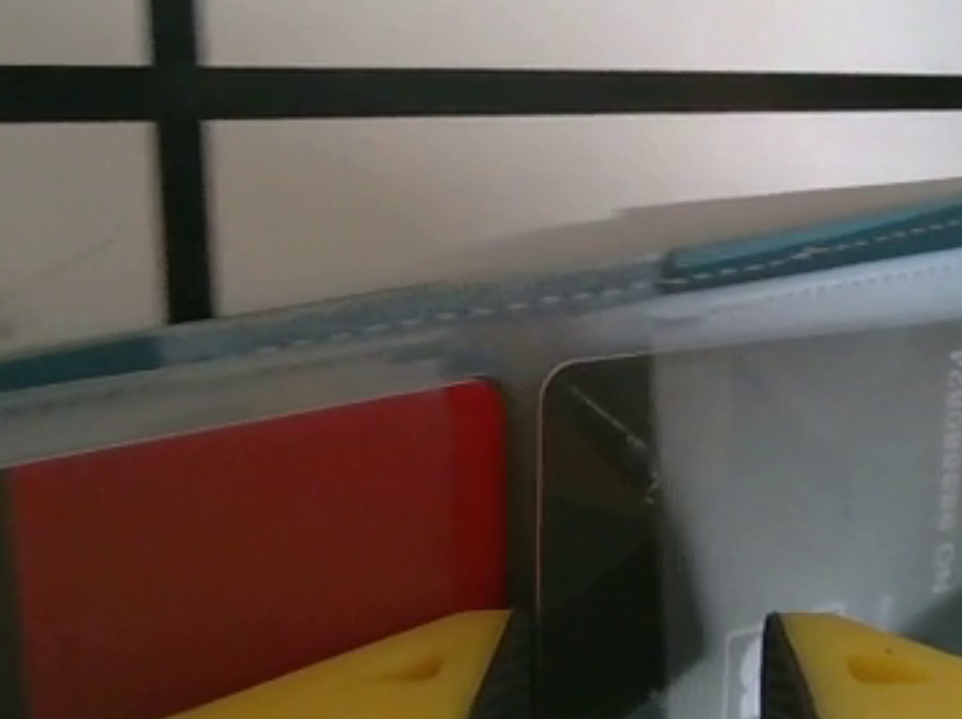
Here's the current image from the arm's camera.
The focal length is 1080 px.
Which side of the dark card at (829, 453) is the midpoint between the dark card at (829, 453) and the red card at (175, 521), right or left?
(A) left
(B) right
A

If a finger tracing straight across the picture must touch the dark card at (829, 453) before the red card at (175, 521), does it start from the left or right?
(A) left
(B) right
B

